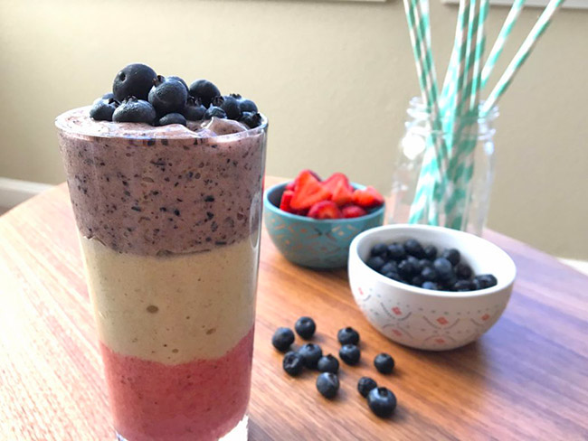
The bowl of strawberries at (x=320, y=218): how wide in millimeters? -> The true width of the bowl of strawberries at (x=320, y=218) is 108 mm.
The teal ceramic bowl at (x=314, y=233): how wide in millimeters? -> The true width of the teal ceramic bowl at (x=314, y=233) is 104 mm.
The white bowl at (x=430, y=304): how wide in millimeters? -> The true width of the white bowl at (x=430, y=304) is 120 mm.
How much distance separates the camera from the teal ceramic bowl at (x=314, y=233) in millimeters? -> Relative to the camera, the teal ceramic bowl at (x=314, y=233) sits at a depth of 656 mm.
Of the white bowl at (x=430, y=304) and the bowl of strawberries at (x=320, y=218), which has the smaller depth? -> Of the bowl of strawberries at (x=320, y=218) and the white bowl at (x=430, y=304), the one nearer the lens is the white bowl.
